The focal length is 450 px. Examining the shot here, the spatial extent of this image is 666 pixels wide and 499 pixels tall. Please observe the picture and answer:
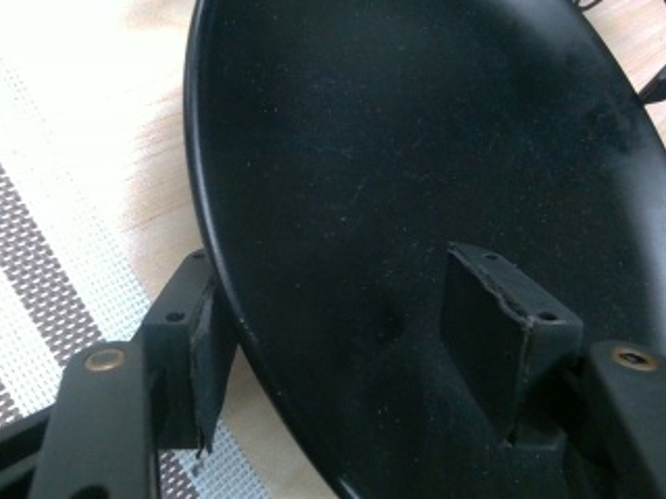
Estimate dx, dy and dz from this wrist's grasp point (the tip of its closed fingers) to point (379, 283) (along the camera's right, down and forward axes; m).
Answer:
(0.012, 0.002, 0.007)

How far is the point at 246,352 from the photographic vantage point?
0.08m

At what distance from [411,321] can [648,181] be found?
154 mm

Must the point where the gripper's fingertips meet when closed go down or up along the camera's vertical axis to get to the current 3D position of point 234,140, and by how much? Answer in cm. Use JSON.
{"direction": "up", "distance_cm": 3.1}

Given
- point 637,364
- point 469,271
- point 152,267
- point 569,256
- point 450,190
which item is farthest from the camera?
point 569,256

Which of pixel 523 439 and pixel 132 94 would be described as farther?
pixel 132 94

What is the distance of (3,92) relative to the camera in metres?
0.11

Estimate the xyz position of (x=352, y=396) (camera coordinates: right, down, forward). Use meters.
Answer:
(0.004, 0.031, 0.095)

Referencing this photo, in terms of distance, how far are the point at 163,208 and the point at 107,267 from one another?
0.075 ft

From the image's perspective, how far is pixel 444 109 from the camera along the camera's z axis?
177mm

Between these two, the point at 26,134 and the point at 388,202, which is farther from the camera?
the point at 388,202

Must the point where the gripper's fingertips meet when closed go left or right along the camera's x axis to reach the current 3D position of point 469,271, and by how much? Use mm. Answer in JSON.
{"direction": "right", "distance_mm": 27}

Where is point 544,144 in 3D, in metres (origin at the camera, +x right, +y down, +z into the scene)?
(0.092, -0.046, 0.205)

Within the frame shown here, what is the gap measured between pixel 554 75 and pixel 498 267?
0.520 ft

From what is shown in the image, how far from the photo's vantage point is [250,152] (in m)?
0.10

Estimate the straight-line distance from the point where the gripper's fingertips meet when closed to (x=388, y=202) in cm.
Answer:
3.7

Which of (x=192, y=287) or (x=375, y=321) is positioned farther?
(x=375, y=321)

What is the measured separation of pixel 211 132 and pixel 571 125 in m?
0.18

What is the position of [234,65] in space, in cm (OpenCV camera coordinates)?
(-2.2, -4.1, 9.8)

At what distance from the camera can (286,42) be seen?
119mm

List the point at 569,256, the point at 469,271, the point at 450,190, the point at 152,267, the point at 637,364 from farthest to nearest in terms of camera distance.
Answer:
the point at 569,256 > the point at 450,190 > the point at 152,267 > the point at 469,271 > the point at 637,364

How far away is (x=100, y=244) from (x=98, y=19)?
0.232ft

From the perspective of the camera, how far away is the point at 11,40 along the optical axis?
0.377 feet

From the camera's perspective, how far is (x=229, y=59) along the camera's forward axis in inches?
3.82

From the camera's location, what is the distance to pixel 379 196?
0.14 meters

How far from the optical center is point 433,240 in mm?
151

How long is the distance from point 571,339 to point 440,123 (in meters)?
0.12
